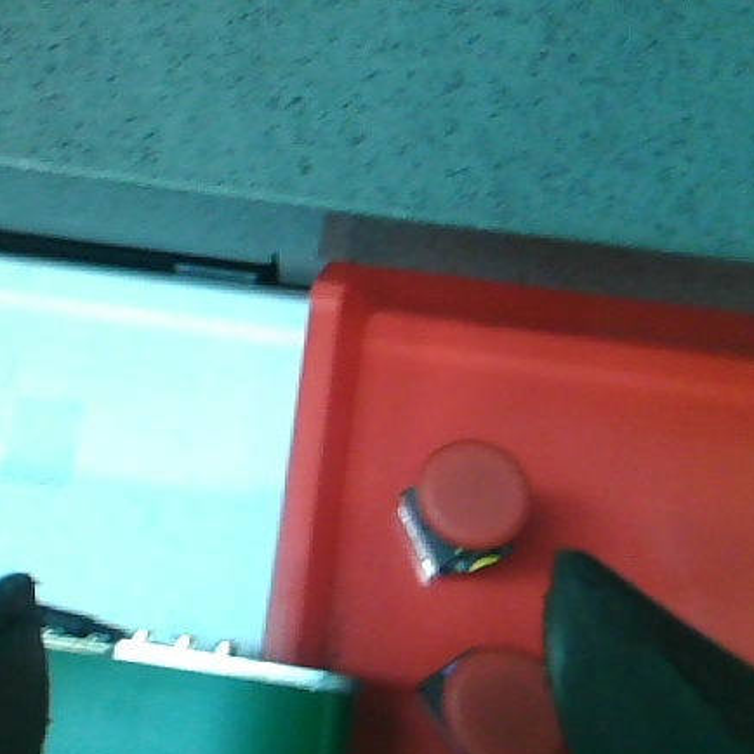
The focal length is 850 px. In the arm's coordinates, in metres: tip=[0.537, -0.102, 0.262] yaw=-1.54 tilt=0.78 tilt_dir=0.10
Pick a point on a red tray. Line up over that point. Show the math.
Red tray: at (674, 433)
Going straight down, the gripper lands at: (341, 709)
Gap right in the image ≈ 0.145 m
Gap up in the image ≈ 0.109 m
Image right, in the arm's axes = (cos(yaw), sin(yaw)) = (cos(-1.54), sin(-1.54)) = (0.031, -1.000)
Image up, in the arm's axes = (-sin(yaw), cos(yaw)) = (1.000, 0.031)
Move = gap right × image right + gap up × image up = 0.145 × (0.031, -1.000) + 0.109 × (1.000, 0.031) = (0.113, -0.142) m
Target = tip + move = (0.537, -0.102) + (0.113, -0.142) = (0.650, -0.244) m
Distance to move = √(0.113² + (-0.142)²) = 0.181 m
Lined up already (within 0.02 m)? 0.181 ≥ 0.02, so no
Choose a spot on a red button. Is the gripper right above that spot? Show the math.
Red button: at (473, 492)
Going straight down, the gripper lands at: (341, 709)
Gap right in the image ≈ 0.048 m
Gap up in the image ≈ 0.065 m
Image right, in the arm's axes = (cos(yaw), sin(yaw)) = (cos(-1.54), sin(-1.54)) = (0.031, -1.000)
Image up, in the arm's axes = (-sin(yaw), cos(yaw)) = (1.000, 0.031)
Move = gap right × image right + gap up × image up = 0.048 × (0.031, -1.000) + 0.065 × (1.000, 0.031) = (0.066, -0.046) m
Target = tip + move = (0.537, -0.102) + (0.066, -0.046) = (0.603, -0.148) m
Distance to move = √(0.066² + (-0.046)²) = 0.080 m
Lined up (within 0.02 m)? 0.080 ≥ 0.02, so no
